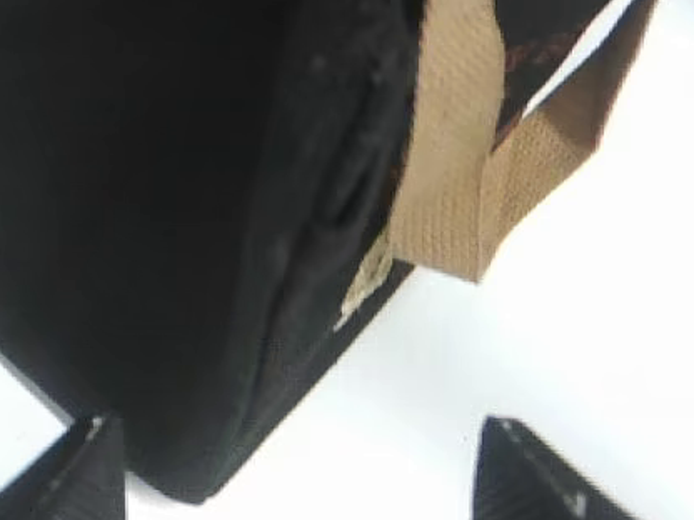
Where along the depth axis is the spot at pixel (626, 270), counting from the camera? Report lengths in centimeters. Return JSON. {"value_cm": 31.6}
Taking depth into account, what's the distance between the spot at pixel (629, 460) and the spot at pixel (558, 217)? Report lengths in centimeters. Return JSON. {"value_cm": 8.9}
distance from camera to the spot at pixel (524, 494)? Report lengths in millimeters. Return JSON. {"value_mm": 105}
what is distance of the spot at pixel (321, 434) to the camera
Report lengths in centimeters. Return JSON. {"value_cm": 24.5}
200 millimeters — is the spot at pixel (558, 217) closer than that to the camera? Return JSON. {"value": false}
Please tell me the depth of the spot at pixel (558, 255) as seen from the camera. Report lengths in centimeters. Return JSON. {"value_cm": 30.5}
